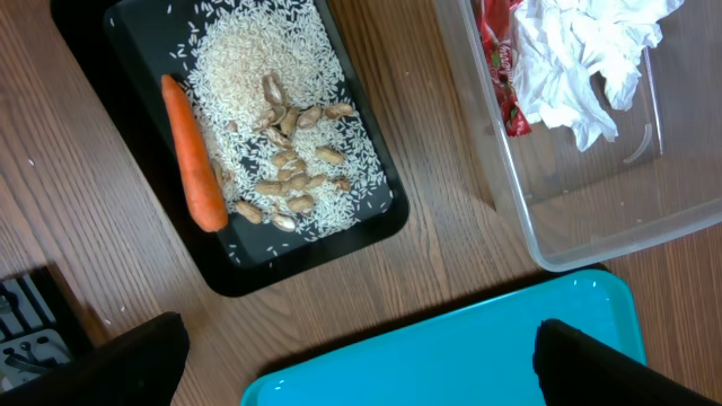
State whether the black tray seen at (129, 91) lies to the right or left of the rice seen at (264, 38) as seen in the image.
left
Down or up in the picture: which way must the carrot go to end up at the bare teal tray seen at (452, 360)?
down
Given the bare teal tray seen at (452, 360), is the black tray seen at (129, 91) left or right of it in the image?
left
Considering the location of the rice seen at (264, 38), what displacement along the camera's left/right, up/down and forward/back would the red wrapper seen at (498, 51) need to reach it? Round it.
left 18 cm; up 2 cm; forward 3 cm
To put the carrot where the red wrapper is, should it go right or left in the photo?
right
Is the carrot wider than a width of 6 cm? Yes or no?
no
